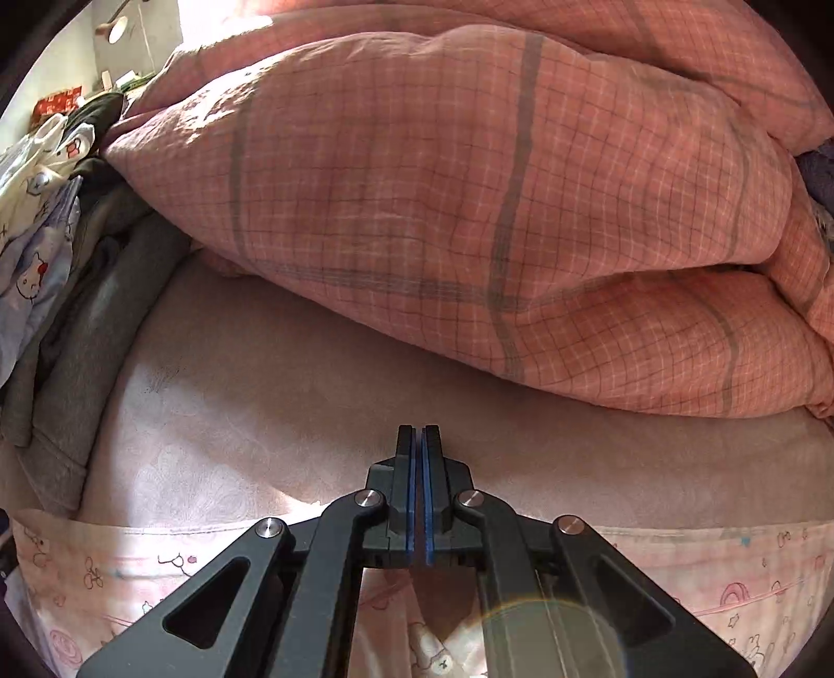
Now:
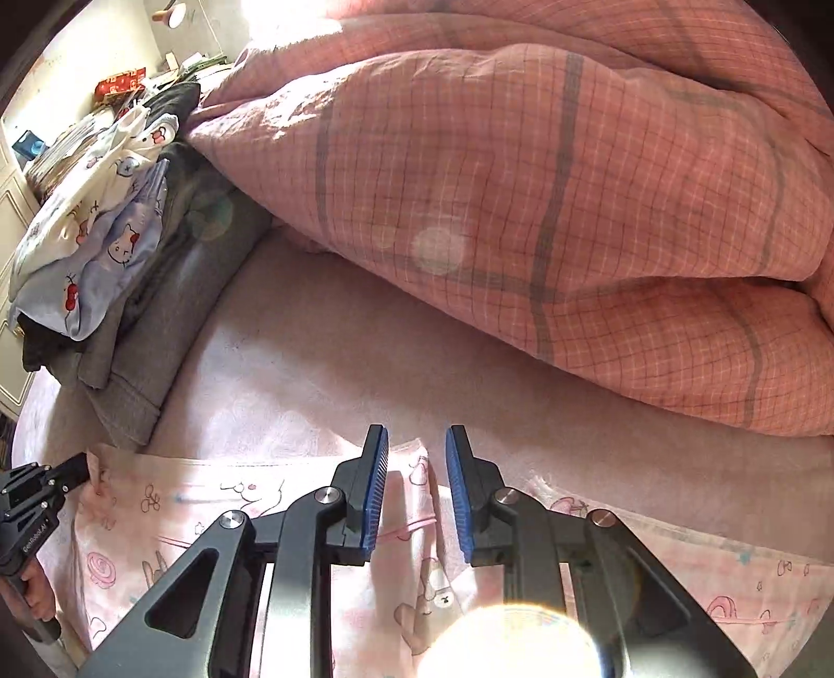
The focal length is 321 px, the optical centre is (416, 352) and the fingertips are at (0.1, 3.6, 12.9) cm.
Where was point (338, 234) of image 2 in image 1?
[255, 250]
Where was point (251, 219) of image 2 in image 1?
[168, 244]
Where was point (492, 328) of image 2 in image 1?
[447, 348]
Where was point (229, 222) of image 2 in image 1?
[144, 249]
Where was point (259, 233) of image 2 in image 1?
[175, 261]
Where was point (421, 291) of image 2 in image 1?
[356, 310]
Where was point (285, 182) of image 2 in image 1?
[197, 191]
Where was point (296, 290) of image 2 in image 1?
[215, 323]
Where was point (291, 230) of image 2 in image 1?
[207, 253]
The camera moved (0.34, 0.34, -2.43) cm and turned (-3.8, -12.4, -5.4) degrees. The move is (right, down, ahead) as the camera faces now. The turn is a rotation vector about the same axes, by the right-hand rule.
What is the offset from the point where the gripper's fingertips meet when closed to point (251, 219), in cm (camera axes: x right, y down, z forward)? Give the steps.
In image 1: (168, 244)
Lens distortion: too large to triangulate
Estimated depth ≈ 24.0 cm
Right of the camera ≈ -14.7 cm
Down from the camera ≈ -11.8 cm
From the fingertips = (right, down, depth) − fingertips = (-14.7, -11.8, 24.0) − (0.1, 3.6, 12.9) = (-14.8, -15.4, 11.1) cm
Would the fingertips close on that exact spot? no
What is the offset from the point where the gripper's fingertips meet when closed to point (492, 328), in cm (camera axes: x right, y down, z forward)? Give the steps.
In image 1: (447, 348)
Lens distortion: small
With the camera's turn undone = (447, 348) rotated by (3.8, 12.4, 5.4) degrees = (521, 332)
Disparity in x = 521 − 492 = 29 px
Pixels from centre = 521 − 416 = 105 px
Depth = (focal length × move right − pixels from centre × move ahead) ÷ disparity = (321 × 0.34 − 105 × (-2.43)) ÷ 29 = (109.14 − (-255.15)) ÷ 29 = 364.29 ÷ 29 = 12.6 cm
Right of the camera = (x − centre x) × depth ÷ focal length = (492 − 416) × 12.6 ÷ 321 = 3.0 cm
Down from the camera = (y − centre y) × depth ÷ focal length = (328 − 352) × 12.6 ÷ 321 = -0.9 cm
From the fingertips = (right, down, depth) − fingertips = (3.0, -0.9, 12.6) − (0.1, 3.6, 12.9) = (2.9, -4.5, -0.3) cm
Would the fingertips close on that exact spot? no
